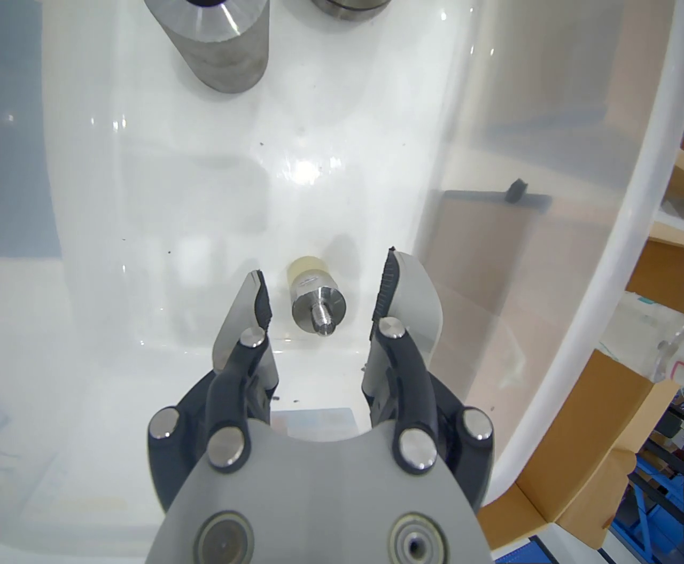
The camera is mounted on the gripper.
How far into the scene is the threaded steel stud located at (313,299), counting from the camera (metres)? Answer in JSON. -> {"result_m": 0.113}
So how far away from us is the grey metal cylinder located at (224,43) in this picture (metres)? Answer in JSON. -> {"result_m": 0.075}
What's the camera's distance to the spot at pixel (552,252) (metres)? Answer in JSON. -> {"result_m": 0.089}
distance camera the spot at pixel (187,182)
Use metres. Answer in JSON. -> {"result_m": 0.128}
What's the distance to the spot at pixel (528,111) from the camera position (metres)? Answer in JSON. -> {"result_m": 0.101}
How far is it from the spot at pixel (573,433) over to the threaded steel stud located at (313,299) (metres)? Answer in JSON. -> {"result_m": 0.327}
